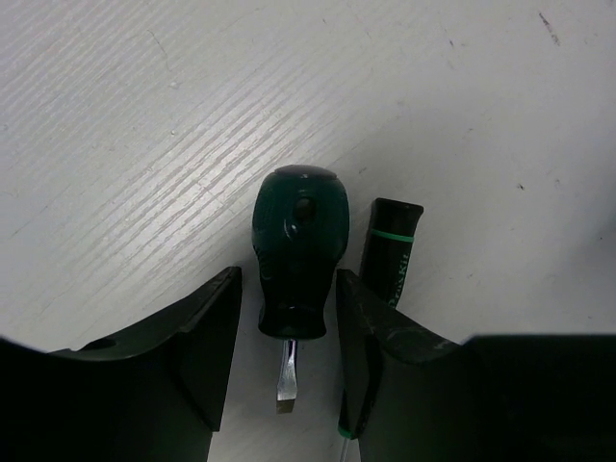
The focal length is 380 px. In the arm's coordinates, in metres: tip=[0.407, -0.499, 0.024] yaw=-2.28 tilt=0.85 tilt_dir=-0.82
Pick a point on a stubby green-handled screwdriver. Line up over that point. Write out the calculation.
Stubby green-handled screwdriver: pixel (300, 217)
Spot straight below the gripper: (287, 277)
Gap right in the image ≈ 0.002 m
Gap up in the image ≈ 0.024 m
Image right, in the arm's axes = (cos(yaw), sin(yaw)) = (cos(-2.28), sin(-2.28)) = (-0.651, -0.759)
Image up, in the arm's axes = (-sin(yaw), cos(yaw)) = (0.759, -0.651)
Move = gap right × image right + gap up × image up = 0.002 × (-0.651, -0.759) + 0.024 × (0.759, -0.651) = (0.017, -0.017) m
New position = tip + move = (0.407, -0.499) + (0.017, -0.017) = (0.424, -0.516) m
Distance to move = √(0.017² + (-0.017)²) = 0.024 m
Lined up to begin with (within 0.02 m)? 0.024 ≥ 0.02, so no
